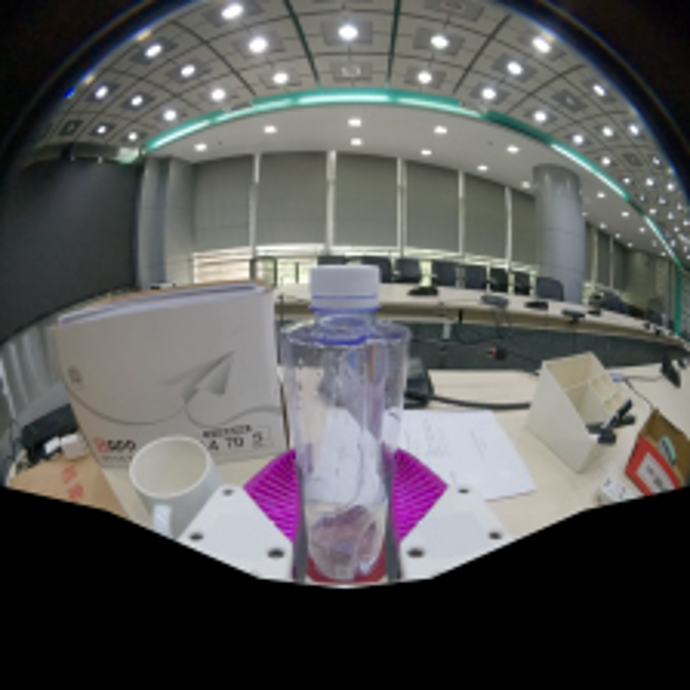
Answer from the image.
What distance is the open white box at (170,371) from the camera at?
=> 24.2 cm
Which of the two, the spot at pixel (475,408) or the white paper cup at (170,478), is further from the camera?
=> The spot at pixel (475,408)
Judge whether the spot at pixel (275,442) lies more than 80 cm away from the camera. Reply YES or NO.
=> NO
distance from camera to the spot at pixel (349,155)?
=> 415.5 cm
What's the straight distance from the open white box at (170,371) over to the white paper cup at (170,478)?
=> 11.5 cm
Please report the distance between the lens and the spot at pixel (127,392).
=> 22.5 cm
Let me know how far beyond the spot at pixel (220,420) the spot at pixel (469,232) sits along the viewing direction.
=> 461.8 cm
